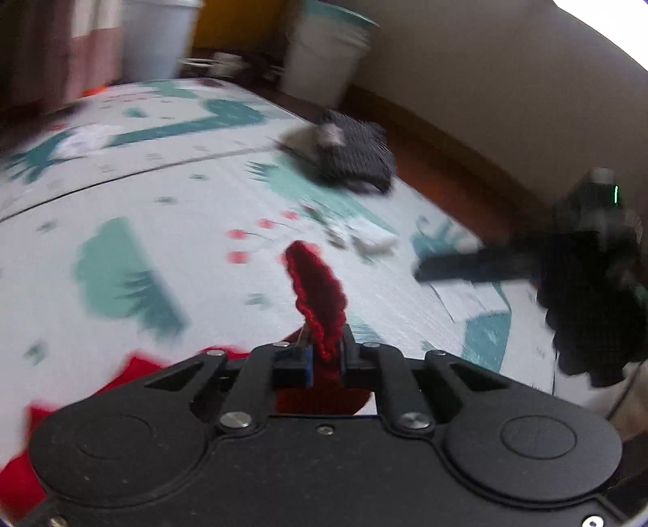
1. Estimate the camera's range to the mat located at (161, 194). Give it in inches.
approx. 15.8 inches
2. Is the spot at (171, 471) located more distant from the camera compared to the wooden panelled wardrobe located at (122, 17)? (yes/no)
I'd need a view that shows the wooden panelled wardrobe, and this one doesn't.
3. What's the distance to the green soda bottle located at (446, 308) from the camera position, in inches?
I can't spot any green soda bottle.
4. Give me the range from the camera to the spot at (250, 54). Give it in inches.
approx. 47.0 inches
